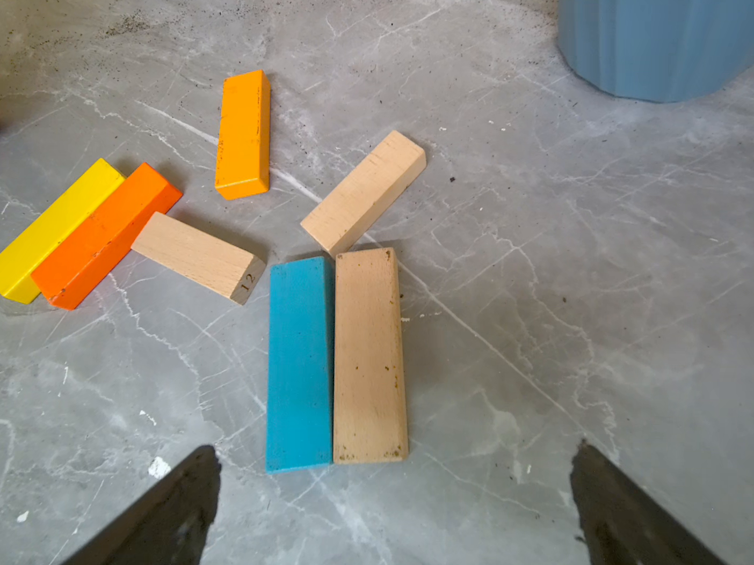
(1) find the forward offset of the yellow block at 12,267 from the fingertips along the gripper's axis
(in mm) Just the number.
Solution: 130
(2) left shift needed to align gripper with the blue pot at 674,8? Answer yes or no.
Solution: No
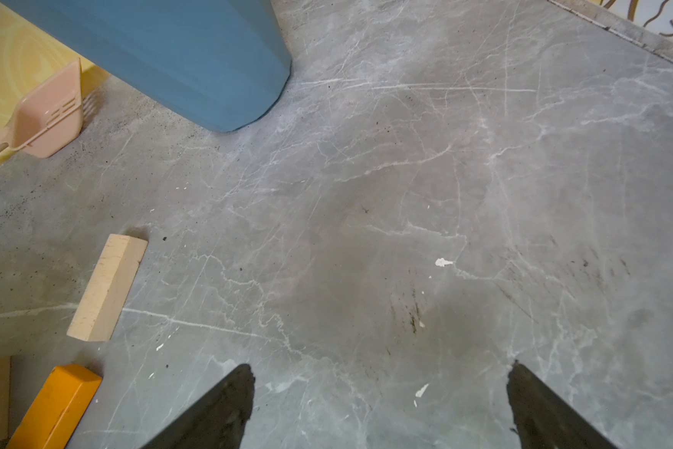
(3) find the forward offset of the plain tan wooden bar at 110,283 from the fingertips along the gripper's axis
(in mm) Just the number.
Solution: 97
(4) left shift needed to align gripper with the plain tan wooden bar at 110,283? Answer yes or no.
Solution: Yes
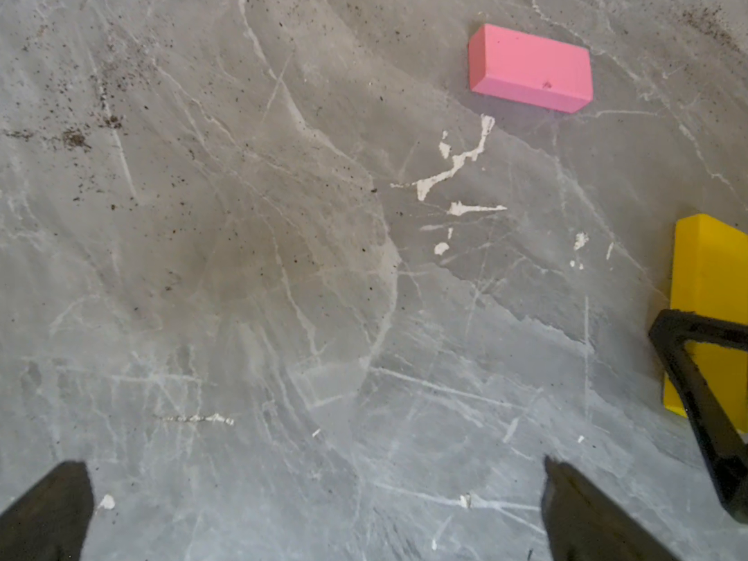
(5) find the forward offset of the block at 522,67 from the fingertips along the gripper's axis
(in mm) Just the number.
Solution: 173
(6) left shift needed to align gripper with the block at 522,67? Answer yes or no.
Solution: No
